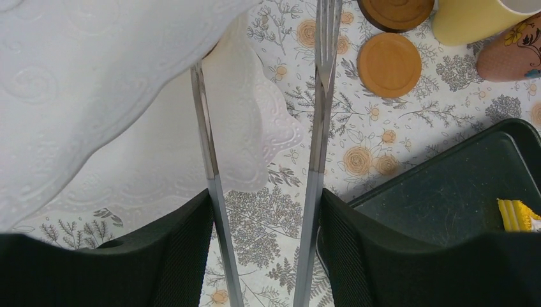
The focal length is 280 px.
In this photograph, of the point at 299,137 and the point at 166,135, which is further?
the point at 299,137

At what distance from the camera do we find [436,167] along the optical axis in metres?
0.376

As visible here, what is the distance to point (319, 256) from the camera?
1.163 feet

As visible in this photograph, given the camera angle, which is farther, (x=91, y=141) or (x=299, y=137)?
(x=299, y=137)

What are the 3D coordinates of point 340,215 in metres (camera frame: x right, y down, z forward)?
(0.026, 0.022, 0.103)

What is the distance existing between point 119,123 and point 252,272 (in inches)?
11.96

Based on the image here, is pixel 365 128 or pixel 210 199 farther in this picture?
pixel 365 128

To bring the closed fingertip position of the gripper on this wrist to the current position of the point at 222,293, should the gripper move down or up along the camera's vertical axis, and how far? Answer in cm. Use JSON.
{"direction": "down", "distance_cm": 15.3}

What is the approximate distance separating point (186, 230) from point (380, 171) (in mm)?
325

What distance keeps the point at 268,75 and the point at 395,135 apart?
190mm

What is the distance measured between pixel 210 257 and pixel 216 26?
30.8cm

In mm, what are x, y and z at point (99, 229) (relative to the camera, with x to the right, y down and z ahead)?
(-211, 89, 333)

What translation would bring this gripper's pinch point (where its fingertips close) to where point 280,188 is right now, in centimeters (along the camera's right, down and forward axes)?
(1.3, 2.3, 20.6)

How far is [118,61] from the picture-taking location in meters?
0.094

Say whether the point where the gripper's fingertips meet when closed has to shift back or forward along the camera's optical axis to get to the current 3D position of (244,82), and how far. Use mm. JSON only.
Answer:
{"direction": "forward", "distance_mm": 62}

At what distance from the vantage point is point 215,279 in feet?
1.124

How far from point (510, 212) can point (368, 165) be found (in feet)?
0.667

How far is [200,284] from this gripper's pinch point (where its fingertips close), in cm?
5.6

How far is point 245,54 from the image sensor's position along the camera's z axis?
207mm

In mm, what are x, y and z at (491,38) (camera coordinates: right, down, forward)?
(316, -170, 389)

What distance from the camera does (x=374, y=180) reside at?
1.207ft

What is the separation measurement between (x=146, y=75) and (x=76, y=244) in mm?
336

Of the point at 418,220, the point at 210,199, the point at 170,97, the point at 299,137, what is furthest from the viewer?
the point at 418,220

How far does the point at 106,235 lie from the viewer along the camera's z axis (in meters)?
0.334

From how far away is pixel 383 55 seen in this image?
370 millimetres

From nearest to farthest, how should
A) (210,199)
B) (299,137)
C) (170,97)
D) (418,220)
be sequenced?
(210,199) → (170,97) → (299,137) → (418,220)

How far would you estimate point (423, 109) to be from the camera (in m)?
0.379
